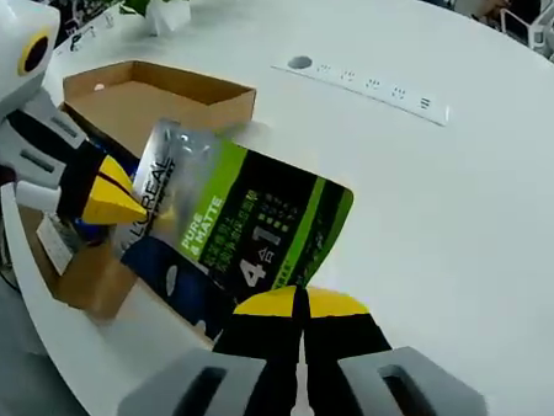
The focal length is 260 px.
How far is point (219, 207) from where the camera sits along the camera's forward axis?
0.15 metres

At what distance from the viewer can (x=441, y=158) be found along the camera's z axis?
10.34 inches

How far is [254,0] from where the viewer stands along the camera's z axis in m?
0.58

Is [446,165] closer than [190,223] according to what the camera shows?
No

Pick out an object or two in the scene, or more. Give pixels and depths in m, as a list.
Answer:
- round grommet (298,64): 0.378 m
- box (159,92): 0.354 m
- power strip (381,88): 0.330 m
- round white table (461,204): 0.233 m

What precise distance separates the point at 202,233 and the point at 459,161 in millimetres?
294

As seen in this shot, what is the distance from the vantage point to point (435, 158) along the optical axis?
0.866 ft

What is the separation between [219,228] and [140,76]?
0.40m

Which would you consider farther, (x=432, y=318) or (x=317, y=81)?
(x=317, y=81)

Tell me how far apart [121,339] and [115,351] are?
0.062ft

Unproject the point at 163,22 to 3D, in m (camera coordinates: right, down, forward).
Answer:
(-0.319, -0.471, 0.508)

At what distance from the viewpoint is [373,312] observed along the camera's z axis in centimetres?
20.4

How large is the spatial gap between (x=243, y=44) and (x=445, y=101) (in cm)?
38.7

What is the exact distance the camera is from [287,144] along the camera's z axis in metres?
0.30

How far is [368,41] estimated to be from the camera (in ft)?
1.31

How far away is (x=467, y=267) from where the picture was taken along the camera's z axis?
202 mm

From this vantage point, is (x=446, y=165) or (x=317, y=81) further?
(x=317, y=81)

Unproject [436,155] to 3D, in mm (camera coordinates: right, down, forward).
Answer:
(191, -59, 266)
